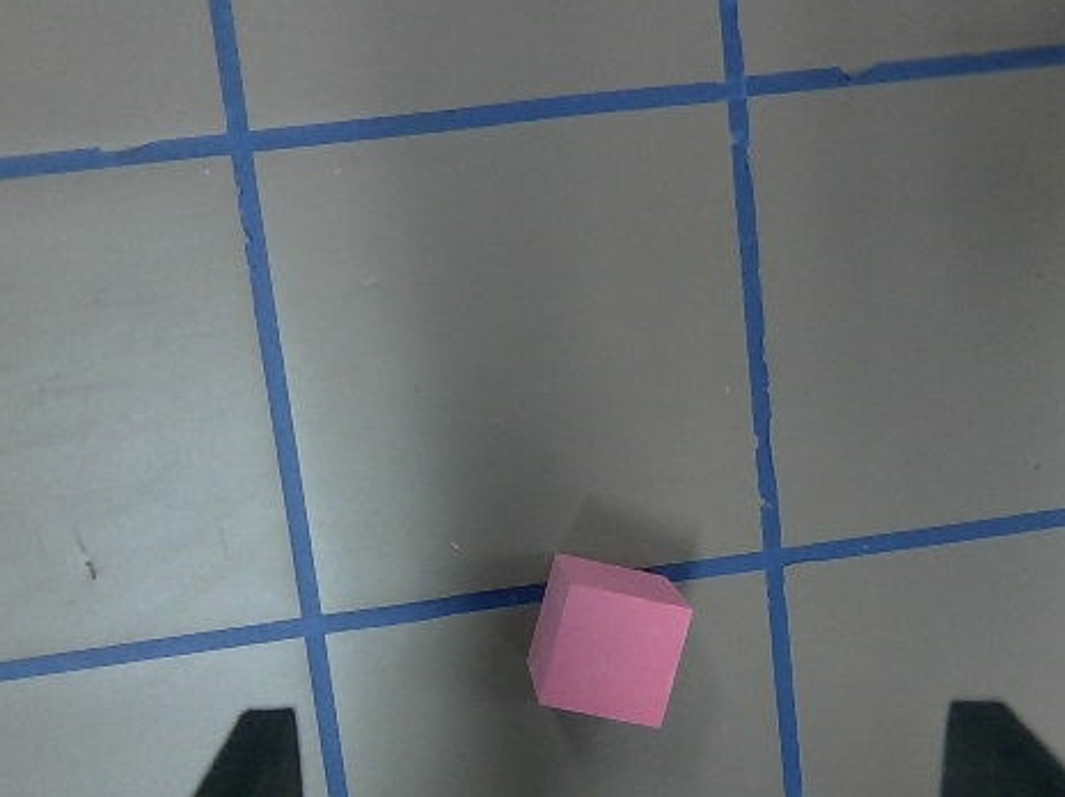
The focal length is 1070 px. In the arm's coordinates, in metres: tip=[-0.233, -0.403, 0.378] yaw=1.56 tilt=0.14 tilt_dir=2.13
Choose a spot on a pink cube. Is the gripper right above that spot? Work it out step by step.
Pink cube: pixel (612, 624)
Spot straight below the gripper: (490, 447)
Gap right in the picture ≈ 0.051 m
Gap up in the picture ≈ -0.075 m
Picture right, in the arm's axes = (cos(yaw), sin(yaw)) = (cos(1.56), sin(1.56)) = (0.011, 1.000)
Picture up, in the arm's axes = (-sin(yaw), cos(yaw)) = (-1.000, 0.011)
Move = gap right * picture right + gap up * picture up = 0.051 * (0.011, 1.000) + (-0.075) * (-1.000, 0.011) = (0.076, 0.050) m
Target = tip + move = (-0.233, -0.403) + (0.076, 0.050) = (-0.157, -0.353) m
Length of the move = sqrt(0.076^2 + 0.050^2) = 0.091 m
Lined up (within 0.02 m)? 0.091 >= 0.02, so no
